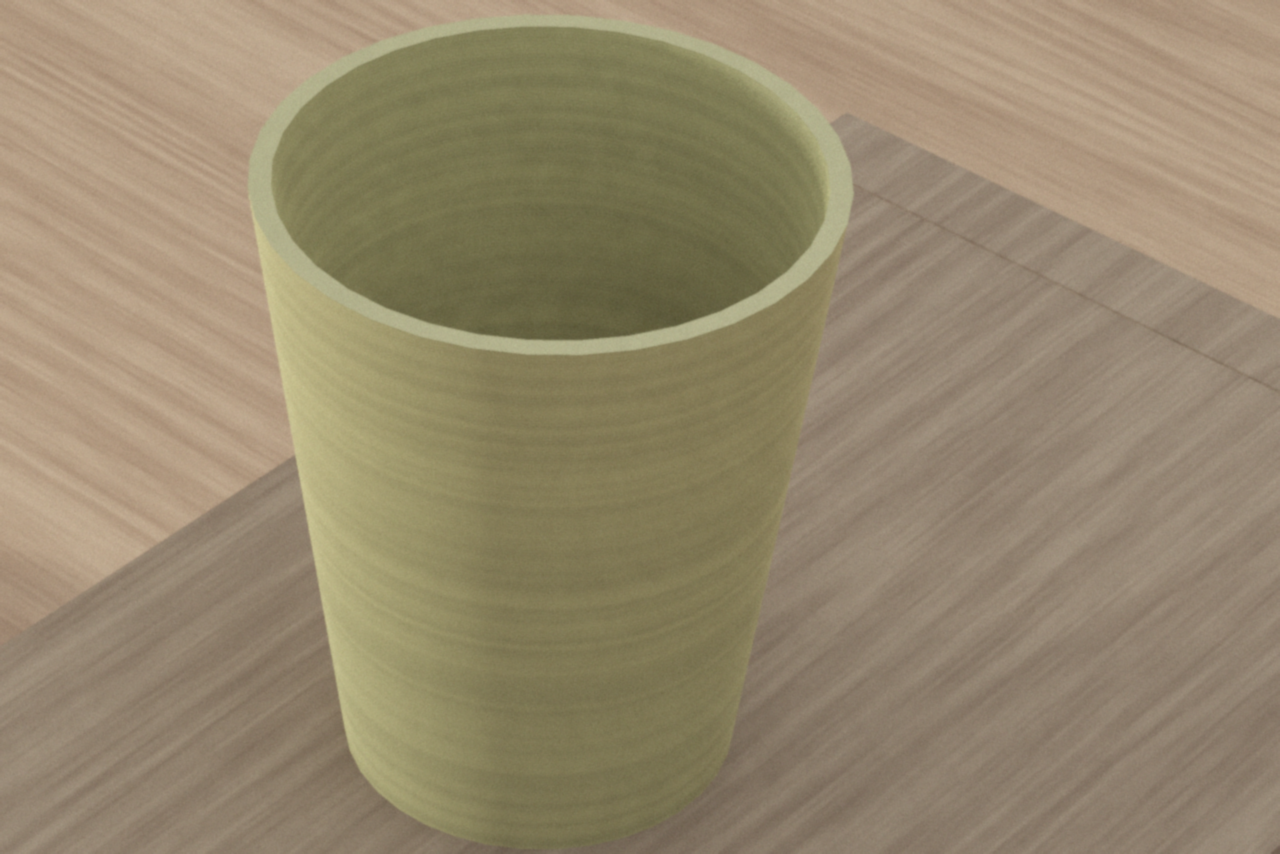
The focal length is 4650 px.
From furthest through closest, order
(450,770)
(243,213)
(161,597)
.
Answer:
1. (243,213)
2. (161,597)
3. (450,770)

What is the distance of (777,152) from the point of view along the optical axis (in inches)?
24.69

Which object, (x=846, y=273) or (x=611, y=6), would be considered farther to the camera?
(x=611, y=6)

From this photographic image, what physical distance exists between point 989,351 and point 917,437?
2.6cm

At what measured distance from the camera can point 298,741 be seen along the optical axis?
65.8 cm

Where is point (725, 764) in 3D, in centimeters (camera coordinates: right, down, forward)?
(1.2, 4.8, 65.7)

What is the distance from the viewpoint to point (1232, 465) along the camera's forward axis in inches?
28.20

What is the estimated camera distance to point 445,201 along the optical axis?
64.6 cm

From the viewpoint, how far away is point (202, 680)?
2.193 ft

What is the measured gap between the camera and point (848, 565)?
2.276 feet

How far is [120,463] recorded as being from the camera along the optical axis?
155.5 cm

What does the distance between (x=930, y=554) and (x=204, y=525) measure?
109mm

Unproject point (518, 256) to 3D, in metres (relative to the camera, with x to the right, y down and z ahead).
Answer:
(-0.017, -0.024, 0.654)

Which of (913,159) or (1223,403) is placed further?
(913,159)

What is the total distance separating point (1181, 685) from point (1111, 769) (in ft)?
0.072

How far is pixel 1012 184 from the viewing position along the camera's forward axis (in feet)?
5.591

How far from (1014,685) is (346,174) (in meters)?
0.125

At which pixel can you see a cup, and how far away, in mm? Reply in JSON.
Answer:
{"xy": [545, 476], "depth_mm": 591}
